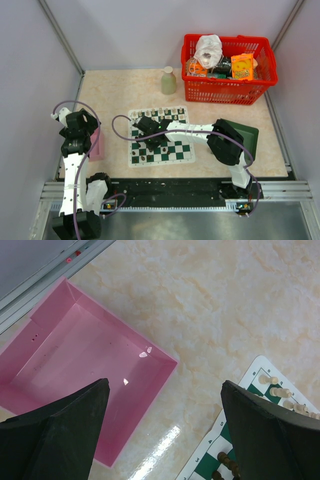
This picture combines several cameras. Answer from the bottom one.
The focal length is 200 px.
Projected onto the approach axis, the distance from the fingertips to the pink tray seen at (x=75, y=355) comes to 10.1 cm.
Measured sideways from the fingers, the position of the pink tray seen at (x=75, y=355) is 12.7 cm to the left.
